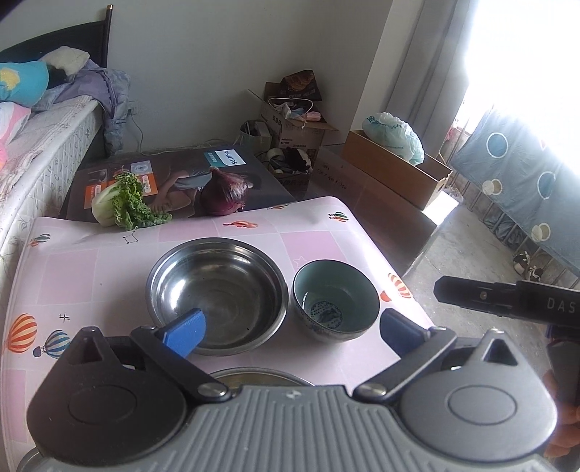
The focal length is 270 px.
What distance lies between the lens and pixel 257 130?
5.030ft

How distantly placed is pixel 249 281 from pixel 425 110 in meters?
1.337

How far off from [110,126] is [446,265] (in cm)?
204.3

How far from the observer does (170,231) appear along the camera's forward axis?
419mm

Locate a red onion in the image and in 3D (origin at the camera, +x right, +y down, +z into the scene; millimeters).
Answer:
(226, 194), at (-122, -101, 493)

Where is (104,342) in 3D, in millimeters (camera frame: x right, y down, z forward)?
(-64, 32, 72)

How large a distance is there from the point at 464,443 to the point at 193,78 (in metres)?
1.777

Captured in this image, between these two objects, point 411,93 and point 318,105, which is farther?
point 318,105

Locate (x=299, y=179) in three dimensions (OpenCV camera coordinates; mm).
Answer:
(40, -367, 1413)

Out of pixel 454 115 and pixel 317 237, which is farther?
pixel 454 115

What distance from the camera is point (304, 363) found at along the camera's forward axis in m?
0.303

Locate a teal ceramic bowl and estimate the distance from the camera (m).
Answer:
(335, 305), 0.370 m

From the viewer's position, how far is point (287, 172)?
141.8cm

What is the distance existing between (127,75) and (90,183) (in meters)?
0.983

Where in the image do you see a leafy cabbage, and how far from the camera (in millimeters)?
(123,203), 423 millimeters

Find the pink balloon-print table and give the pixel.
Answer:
[90, 261]

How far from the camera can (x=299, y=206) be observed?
57.5 centimetres

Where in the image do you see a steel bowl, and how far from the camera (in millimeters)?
(217, 294), 340 millimeters

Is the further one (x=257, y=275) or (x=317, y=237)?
(x=317, y=237)

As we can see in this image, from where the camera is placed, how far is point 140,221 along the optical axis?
1.421 feet

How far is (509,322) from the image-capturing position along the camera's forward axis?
3.799 ft

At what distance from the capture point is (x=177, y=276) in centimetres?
32.3
